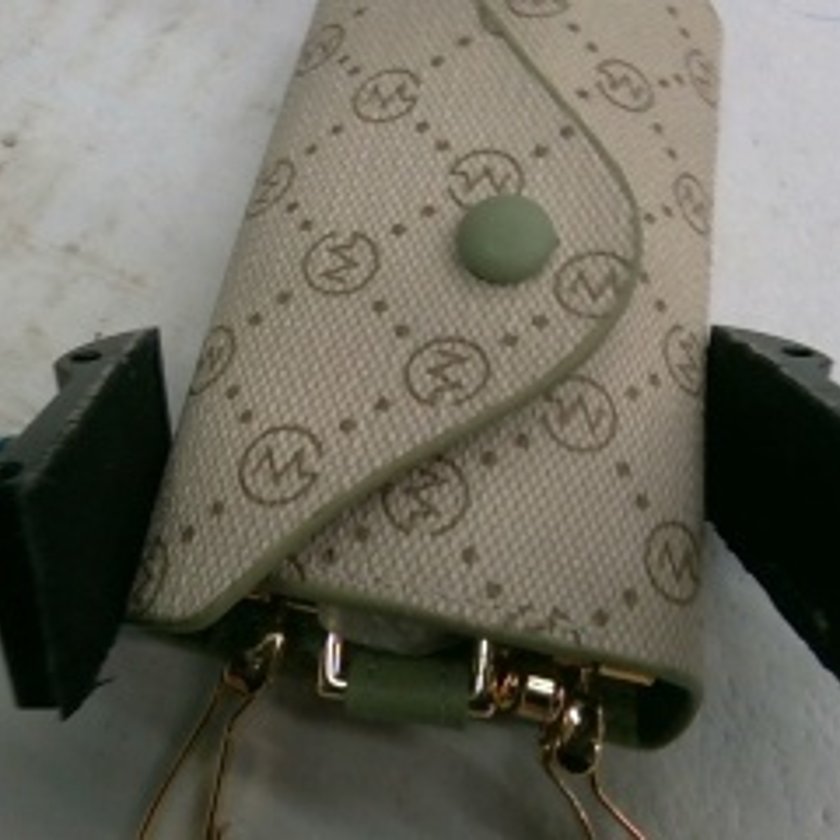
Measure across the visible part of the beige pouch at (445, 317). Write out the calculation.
Actual size ≈ 5.6 cm
Opposite edges: (231, 267), (702, 378)
Size in pixels = √((702 - 231)² + (378 - 267)²) = 484 px
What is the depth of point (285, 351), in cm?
8.1
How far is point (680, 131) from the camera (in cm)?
10.3
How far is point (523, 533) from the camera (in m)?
0.076
